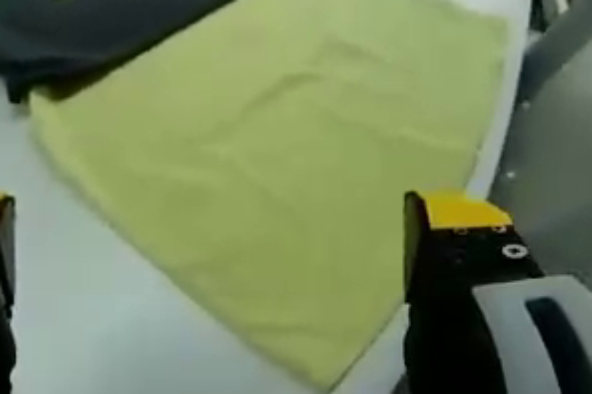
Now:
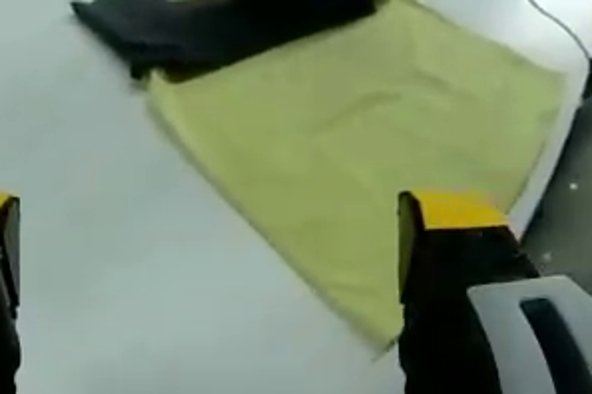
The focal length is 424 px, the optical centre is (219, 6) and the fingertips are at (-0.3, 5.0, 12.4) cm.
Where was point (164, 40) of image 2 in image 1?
[45, 52]
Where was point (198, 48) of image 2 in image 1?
[84, 53]
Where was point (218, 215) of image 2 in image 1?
[115, 255]
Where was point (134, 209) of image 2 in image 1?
[27, 260]
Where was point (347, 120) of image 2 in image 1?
[258, 114]
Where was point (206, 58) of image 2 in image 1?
[91, 65]
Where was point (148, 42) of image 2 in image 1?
[26, 59]
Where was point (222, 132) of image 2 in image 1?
[112, 153]
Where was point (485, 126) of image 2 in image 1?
[422, 96]
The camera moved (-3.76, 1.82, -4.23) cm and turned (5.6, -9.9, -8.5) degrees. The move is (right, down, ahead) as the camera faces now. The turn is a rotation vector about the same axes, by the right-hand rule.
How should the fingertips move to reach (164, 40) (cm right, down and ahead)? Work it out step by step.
Match in image 1: (45, 52)
Lens distortion: too large to triangulate
Estimated depth ≈ 34.5 cm
Right of the camera = (x - centre x) · depth / focal length = (164 - 219) · 34.5 / 424 = -4.5 cm
Down from the camera = (y - centre y) · depth / focal length = (40 - 6) · 34.5 / 424 = 2.8 cm
From the fingertips = (right, down, depth) - fingertips = (-4.5, 2.8, 34.5) - (-0.3, 5.0, 12.4) = (-4.2, -2.2, 22.1) cm
Would the fingertips close on that exact spot? no
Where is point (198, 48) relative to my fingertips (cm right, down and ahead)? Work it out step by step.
Match in image 1: (84, 53)
Lens distortion: too large to triangulate
Estimated depth ≈ 34.8 cm
Right of the camera = (x - centre x) · depth / focal length = (198 - 219) · 34.8 / 424 = -1.7 cm
Down from the camera = (y - centre y) · depth / focal length = (48 - 6) · 34.8 / 424 = 3.4 cm
From the fingertips = (right, down, depth) - fingertips = (-1.7, 3.4, 34.8) - (-0.3, 5.0, 12.4) = (-1.4, -1.6, 22.4) cm
Would the fingertips close on that exact spot? no
